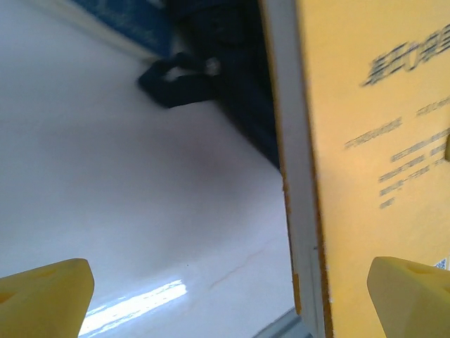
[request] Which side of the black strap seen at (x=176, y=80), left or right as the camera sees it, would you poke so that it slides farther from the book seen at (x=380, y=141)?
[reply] right
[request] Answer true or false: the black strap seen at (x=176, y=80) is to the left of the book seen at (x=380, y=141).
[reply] true
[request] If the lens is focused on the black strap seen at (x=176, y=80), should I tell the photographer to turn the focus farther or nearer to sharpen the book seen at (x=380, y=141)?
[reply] nearer
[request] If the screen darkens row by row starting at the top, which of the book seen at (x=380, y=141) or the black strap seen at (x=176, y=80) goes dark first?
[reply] the black strap
